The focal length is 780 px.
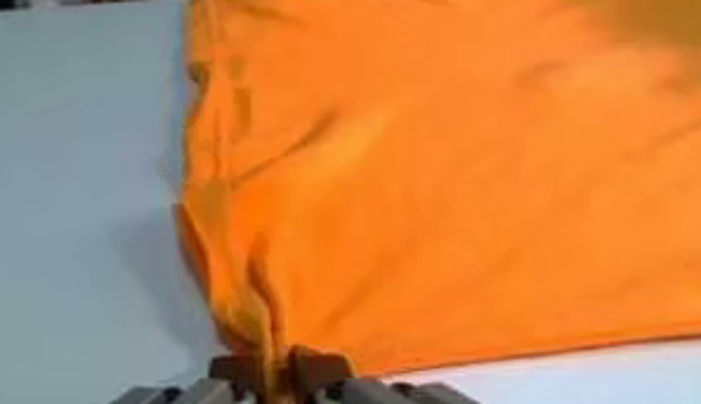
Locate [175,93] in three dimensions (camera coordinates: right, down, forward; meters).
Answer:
(-0.097, -0.060, 0.418)

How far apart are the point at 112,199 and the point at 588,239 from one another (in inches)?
7.35

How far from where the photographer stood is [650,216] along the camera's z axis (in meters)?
0.31

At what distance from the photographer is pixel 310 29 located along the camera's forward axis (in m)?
0.50

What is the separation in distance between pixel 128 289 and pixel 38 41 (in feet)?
1.00

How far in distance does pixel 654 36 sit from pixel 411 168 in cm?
22.7

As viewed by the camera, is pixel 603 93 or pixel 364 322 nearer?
pixel 364 322

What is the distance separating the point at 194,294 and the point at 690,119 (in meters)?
0.25

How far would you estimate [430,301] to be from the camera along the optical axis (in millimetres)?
273

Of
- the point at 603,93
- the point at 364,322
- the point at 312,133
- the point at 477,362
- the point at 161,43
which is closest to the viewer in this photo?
the point at 477,362

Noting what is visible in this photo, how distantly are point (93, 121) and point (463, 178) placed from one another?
0.19m

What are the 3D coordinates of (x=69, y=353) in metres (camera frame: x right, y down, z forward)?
(-0.088, 0.047, 0.234)

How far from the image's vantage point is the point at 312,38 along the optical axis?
18.88 inches

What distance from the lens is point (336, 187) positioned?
31.9 cm

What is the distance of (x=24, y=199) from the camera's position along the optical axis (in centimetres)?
31.6

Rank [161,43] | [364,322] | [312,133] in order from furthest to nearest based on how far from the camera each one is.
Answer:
1. [161,43]
2. [312,133]
3. [364,322]

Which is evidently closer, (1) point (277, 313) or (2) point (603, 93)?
(1) point (277, 313)

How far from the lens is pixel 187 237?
0.28m

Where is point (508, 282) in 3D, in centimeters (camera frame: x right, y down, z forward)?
(5.2, 2.7, 27.3)

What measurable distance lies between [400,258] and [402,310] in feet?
0.08

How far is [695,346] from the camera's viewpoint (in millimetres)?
246

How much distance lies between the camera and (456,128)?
1.221ft

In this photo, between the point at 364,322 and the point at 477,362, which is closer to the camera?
the point at 477,362
